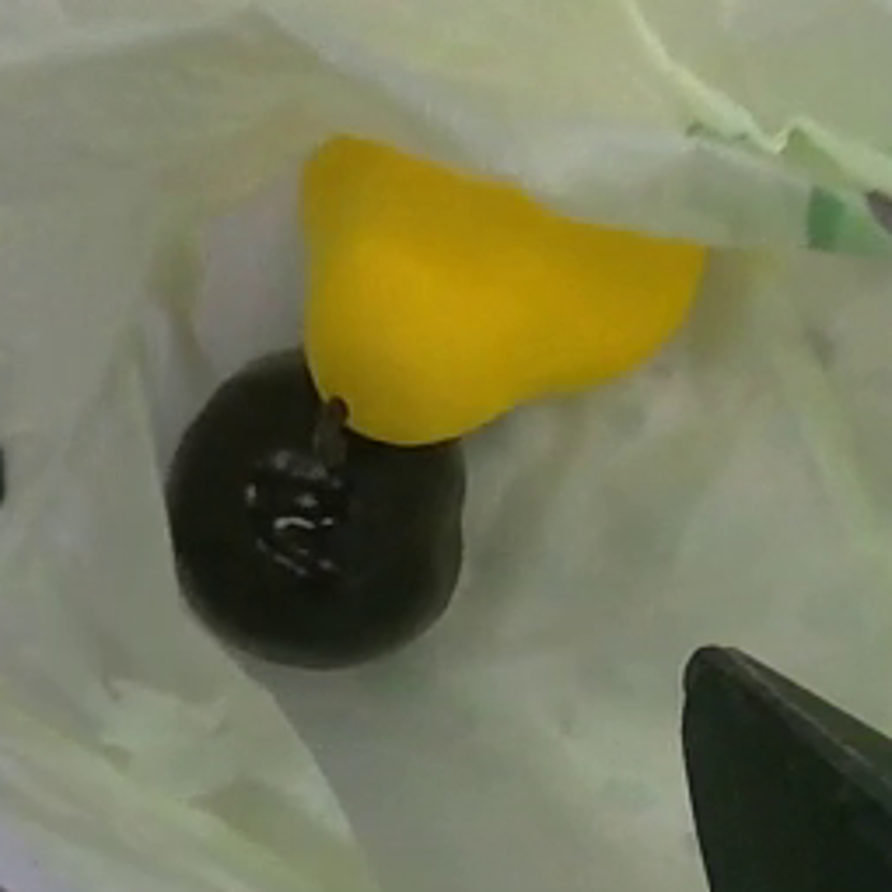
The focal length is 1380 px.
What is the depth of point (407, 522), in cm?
26.0
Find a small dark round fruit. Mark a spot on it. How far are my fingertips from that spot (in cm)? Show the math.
Where the fingertips would meet: at (333, 684), depth ~ 14.9 cm
Small dark round fruit: at (313, 533), depth ~ 25.6 cm
Ahead = object depth - fingertip depth = 25.6 - 14.9 = 10.7 cm
Right of the fingertips ~ -0.5 cm
Down from the fingertips ~ -1.5 cm
Total distance = sqrt(ahead**2 + right**2 + down**2) = sqrt(10.7**2 + (-0.5)**2 + (-1.5)**2) = 10.8 cm
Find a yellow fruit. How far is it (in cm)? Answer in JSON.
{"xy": [463, 302], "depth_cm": 22.9}
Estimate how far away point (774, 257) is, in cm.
27.9
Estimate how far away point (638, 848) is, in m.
0.292
